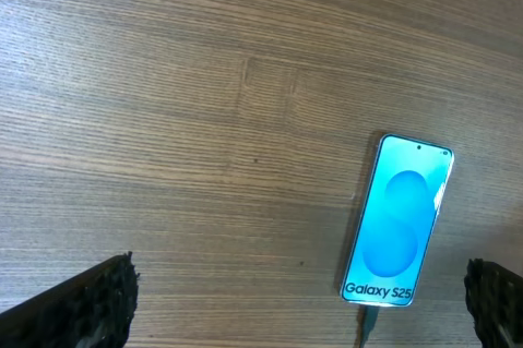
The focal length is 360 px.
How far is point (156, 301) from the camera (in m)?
0.27
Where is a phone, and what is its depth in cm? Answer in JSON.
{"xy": [411, 172], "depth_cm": 29.5}
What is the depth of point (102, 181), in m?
0.24
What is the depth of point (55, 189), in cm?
23.6
